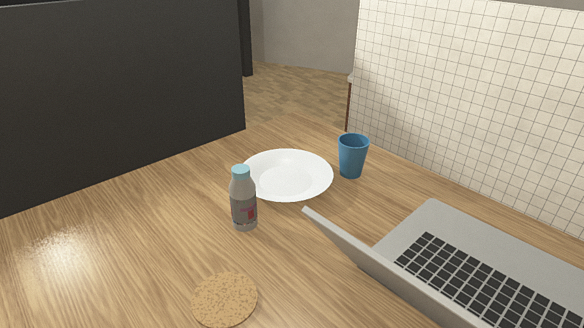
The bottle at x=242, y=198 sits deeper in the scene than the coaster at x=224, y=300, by 82 mm.
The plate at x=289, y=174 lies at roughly 764 mm from the camera.
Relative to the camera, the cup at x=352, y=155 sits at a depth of 718 mm.
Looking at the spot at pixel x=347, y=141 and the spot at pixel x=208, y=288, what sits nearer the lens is the spot at pixel x=208, y=288.
